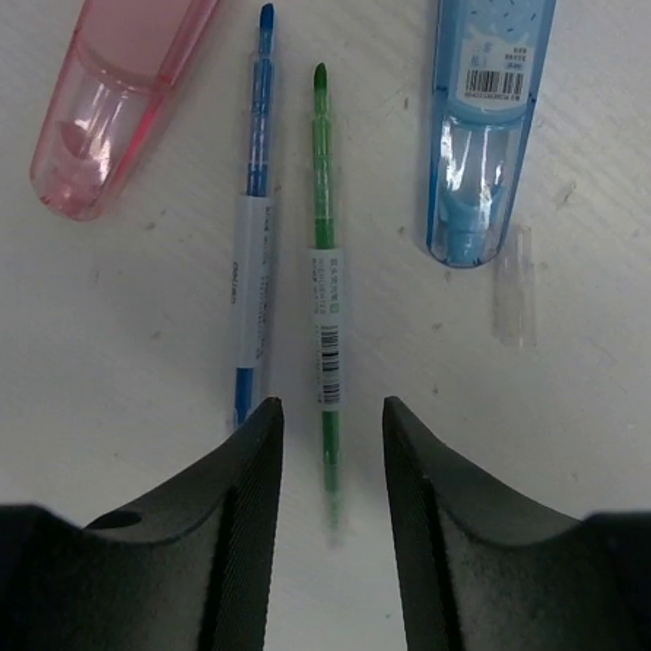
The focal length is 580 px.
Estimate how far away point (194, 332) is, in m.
0.168
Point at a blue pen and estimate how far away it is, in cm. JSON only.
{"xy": [254, 212], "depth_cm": 14.9}
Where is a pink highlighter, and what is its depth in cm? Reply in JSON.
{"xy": [143, 21], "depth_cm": 12.9}
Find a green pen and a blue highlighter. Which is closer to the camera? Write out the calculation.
Green pen: at (324, 256), depth ≈ 15.4 cm
Blue highlighter: at (497, 13), depth ≈ 12.6 cm
Compare the depths: 12.6 < 15.4
Answer: blue highlighter
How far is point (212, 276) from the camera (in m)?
0.162
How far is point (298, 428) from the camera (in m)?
0.179
